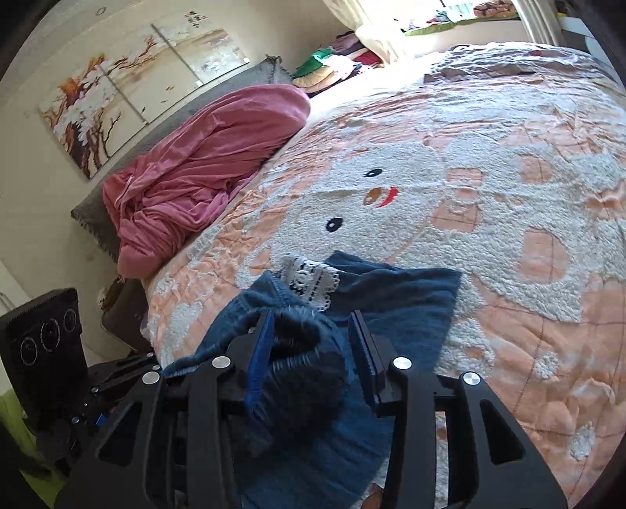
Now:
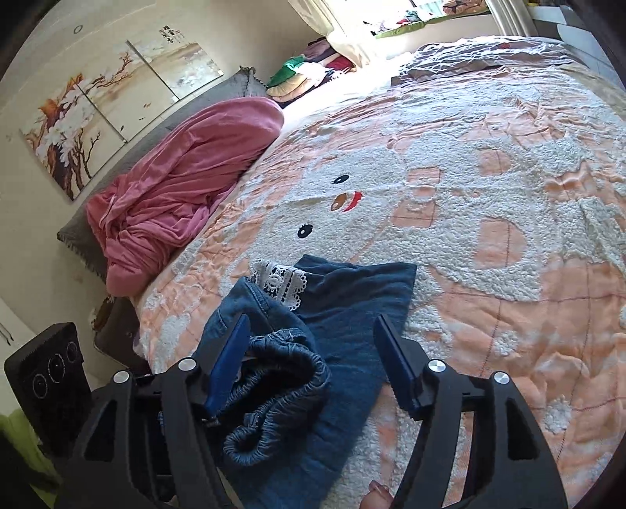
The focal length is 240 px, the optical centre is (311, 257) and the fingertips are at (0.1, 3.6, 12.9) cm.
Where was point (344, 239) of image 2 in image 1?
[379, 236]
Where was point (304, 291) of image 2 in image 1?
[335, 290]
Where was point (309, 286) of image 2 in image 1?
[342, 286]
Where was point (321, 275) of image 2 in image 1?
[356, 274]
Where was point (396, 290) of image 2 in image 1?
[439, 299]
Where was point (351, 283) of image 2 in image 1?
[390, 287]
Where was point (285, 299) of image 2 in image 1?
[312, 298]
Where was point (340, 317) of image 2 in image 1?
[375, 324]
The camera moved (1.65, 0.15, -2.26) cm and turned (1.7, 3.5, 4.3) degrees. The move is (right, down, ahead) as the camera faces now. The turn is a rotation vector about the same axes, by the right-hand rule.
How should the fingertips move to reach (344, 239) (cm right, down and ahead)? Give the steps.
In image 1: (379, 236)
Lens distortion: too large to triangulate
Estimated depth ≈ 26.6 cm
Right of the camera = (x - centre x) · depth / focal length = (344 - 311) · 26.6 / 240 = 3.7 cm
Down from the camera = (y - centre y) · depth / focal length = (239 - 257) · 26.6 / 240 = -2.0 cm
From the fingertips = (right, down, depth) - fingertips = (3.7, -2.0, 26.6) - (0.1, 3.6, 12.9) = (3.6, -5.6, 13.7) cm
Between the fingers? no
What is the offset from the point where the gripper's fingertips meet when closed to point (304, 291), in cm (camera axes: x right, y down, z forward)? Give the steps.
In image 1: (335, 290)
Lens distortion: small
Corrected for the turn = (335, 290) rotated by (-1.7, -3.5, -4.3) degrees = (323, 296)
Parallax in x = 323 - 304 = 19 px
Pixels from centre = 323 - 311 = 12 px
Depth = (focal length · move right - pixels from centre · move ahead) / parallax = (240 · 1.65 - 12 · (-2.26)) / 19 = (396 - (-27.12)) / 19 = 423.12 / 19 = 22.3 cm
Right of the camera = (x - centre x) · depth / focal length = (304 - 311) · 22.3 / 240 = -0.7 cm
Down from the camera = (y - centre y) · depth / focal length = (291 - 257) · 22.3 / 240 = 3.2 cm
From the fingertips = (right, down, depth) - fingertips = (-0.7, 3.2, 22.3) - (0.1, 3.6, 12.9) = (-0.8, -0.4, 9.4) cm
Between the fingers? no
